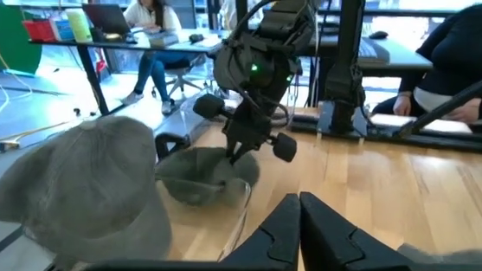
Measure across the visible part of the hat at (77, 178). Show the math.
Real size ≈ 16.1 cm
Edge pixels: (74, 127), (82, 260)
Size in pixels = sqrt((82 - 74)^2 + (260 - 127)^2) = 133 px
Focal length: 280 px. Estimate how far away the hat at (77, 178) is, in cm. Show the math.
Depth = focal length * real size / size in pixels = 280 * 16.1 / 133 = 33.9 cm
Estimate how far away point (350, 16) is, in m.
0.577
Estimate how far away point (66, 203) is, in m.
0.313
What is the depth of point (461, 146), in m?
0.675
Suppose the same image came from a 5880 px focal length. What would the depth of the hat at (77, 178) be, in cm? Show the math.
Depth = focal length * real size / size in pixels = 5880 * 16.1 / 133 = 711.8 cm
